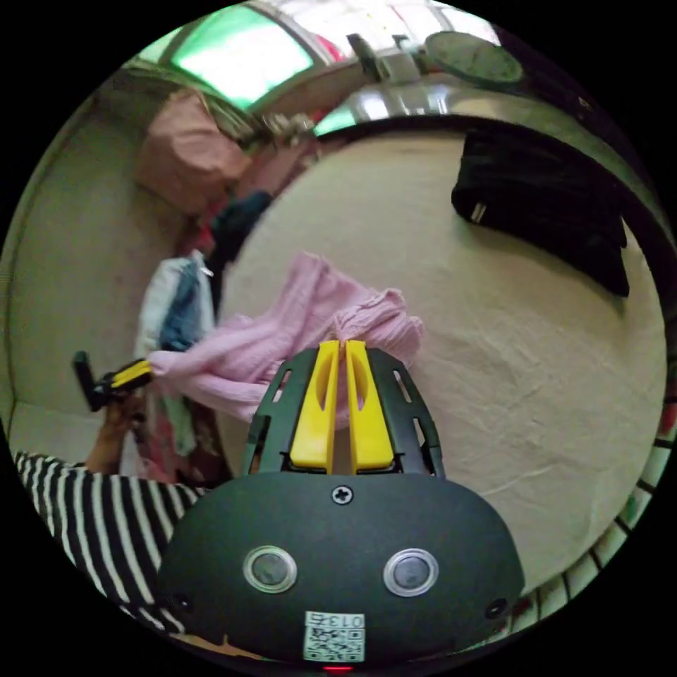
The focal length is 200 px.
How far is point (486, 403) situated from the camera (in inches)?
6.98

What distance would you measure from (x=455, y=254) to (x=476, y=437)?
226mm

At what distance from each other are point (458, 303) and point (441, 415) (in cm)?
13.4

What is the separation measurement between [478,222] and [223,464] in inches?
33.55

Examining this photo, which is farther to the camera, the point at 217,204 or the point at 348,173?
the point at 217,204

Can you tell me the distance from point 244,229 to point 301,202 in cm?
24.9

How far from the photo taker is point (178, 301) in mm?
412

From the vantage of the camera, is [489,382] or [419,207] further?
[419,207]

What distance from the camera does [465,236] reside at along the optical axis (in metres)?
0.212

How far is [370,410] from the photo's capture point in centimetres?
7.6

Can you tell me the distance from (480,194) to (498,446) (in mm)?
304

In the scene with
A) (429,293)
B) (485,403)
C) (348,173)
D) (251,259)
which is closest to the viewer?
(485,403)

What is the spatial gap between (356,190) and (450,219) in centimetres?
19.2

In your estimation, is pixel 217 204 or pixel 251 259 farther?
pixel 217 204

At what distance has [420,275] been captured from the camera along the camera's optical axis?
0.781 ft

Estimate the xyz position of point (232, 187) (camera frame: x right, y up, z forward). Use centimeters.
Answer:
(-68.5, 99.3, 90.5)

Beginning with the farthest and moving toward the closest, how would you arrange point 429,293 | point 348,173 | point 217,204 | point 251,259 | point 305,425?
point 217,204, point 251,259, point 348,173, point 429,293, point 305,425

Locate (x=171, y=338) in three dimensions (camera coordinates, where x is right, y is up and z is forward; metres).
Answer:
(-0.426, 0.015, 0.388)

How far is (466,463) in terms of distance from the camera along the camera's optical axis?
6.80 inches

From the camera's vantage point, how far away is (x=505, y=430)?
159mm

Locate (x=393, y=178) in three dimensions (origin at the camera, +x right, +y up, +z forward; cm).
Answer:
(9.6, 29.9, 27.7)

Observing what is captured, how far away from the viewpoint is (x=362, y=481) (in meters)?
0.047

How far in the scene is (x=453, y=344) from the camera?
207 millimetres
